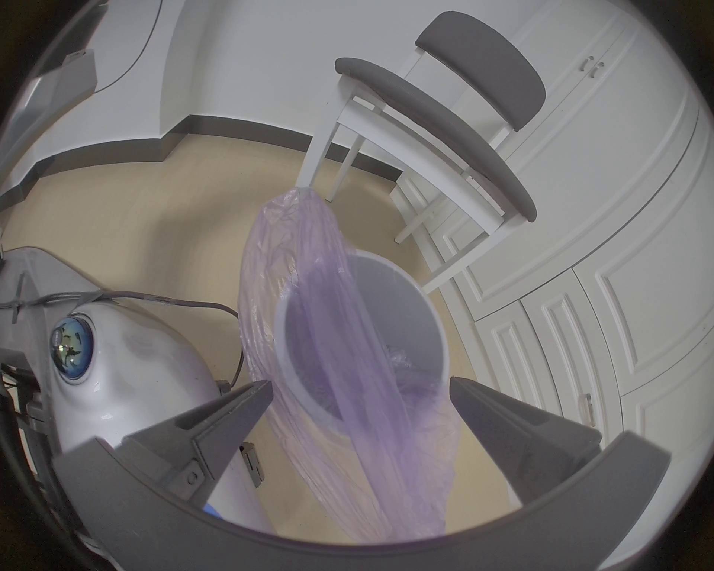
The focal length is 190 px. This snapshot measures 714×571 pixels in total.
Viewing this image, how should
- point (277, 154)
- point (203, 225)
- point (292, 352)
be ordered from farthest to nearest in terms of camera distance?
point (277, 154)
point (203, 225)
point (292, 352)

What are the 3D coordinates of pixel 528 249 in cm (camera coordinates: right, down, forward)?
(52.2, -10.9, 45.7)

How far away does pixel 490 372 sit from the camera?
21.86 inches

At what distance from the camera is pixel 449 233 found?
703 millimetres

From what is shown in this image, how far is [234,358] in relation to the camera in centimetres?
31.4

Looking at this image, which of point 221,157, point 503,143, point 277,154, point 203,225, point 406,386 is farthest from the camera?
point 277,154

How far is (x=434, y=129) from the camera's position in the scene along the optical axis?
0.637 ft

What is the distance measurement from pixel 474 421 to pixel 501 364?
2.161ft

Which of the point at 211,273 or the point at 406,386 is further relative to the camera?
the point at 211,273

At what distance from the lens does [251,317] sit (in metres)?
0.157

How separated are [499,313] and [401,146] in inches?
23.08

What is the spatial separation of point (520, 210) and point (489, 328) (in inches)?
18.60

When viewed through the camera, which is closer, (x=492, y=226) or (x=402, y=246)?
(x=492, y=226)

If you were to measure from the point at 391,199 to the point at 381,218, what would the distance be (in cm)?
25.6

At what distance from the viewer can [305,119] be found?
75.7 cm

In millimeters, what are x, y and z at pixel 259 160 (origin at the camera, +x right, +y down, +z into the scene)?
(-413, -532, 676)

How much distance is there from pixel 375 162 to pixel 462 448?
4.539 ft

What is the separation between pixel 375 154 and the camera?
994mm

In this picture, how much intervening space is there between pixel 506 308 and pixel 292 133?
3.909ft

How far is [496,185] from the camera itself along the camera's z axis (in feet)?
0.712

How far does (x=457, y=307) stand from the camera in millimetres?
690

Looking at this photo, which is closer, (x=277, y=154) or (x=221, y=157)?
(x=221, y=157)

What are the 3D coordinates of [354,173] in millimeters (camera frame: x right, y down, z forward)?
(-9, -628, 986)
